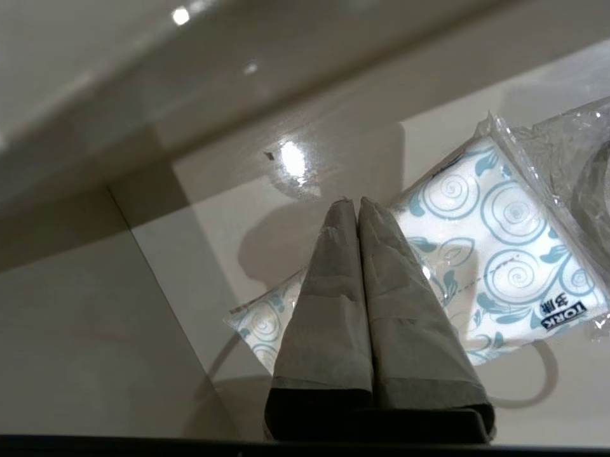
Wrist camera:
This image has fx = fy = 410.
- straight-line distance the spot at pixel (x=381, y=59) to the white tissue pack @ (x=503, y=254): 117 millimeters
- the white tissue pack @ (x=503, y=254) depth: 189 millimeters
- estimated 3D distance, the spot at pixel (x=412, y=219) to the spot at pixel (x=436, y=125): 55 millimeters
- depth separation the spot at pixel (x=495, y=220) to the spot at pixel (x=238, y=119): 69 millimeters
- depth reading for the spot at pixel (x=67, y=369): 250 millimeters
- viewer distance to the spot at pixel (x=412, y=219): 205 millimeters
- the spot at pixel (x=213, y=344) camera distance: 328 millimeters
